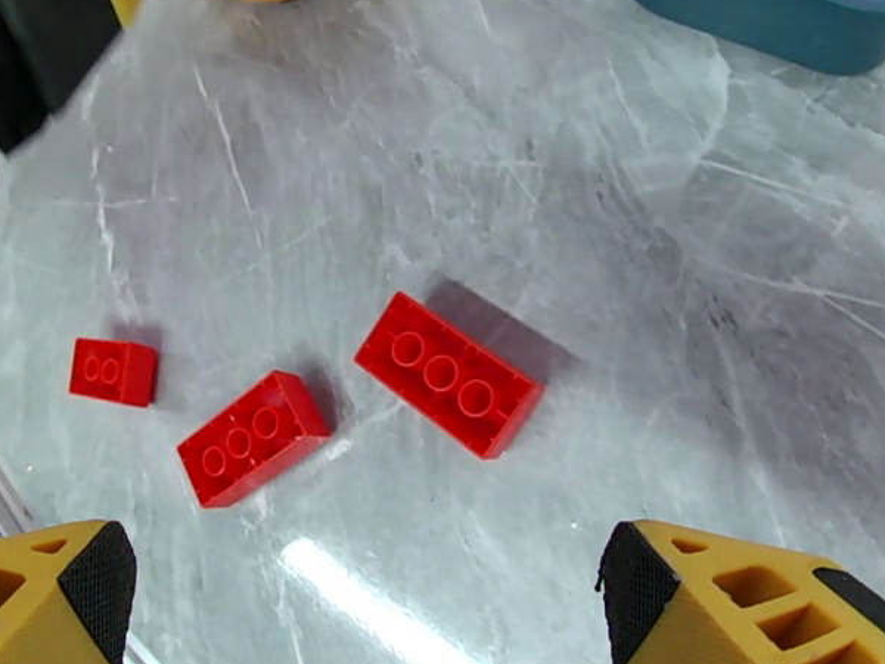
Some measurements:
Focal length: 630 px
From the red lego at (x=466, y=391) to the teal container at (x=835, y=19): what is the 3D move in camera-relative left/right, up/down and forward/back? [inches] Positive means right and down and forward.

4.9, -5.0, -2.4

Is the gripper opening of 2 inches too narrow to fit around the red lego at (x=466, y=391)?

Nope.

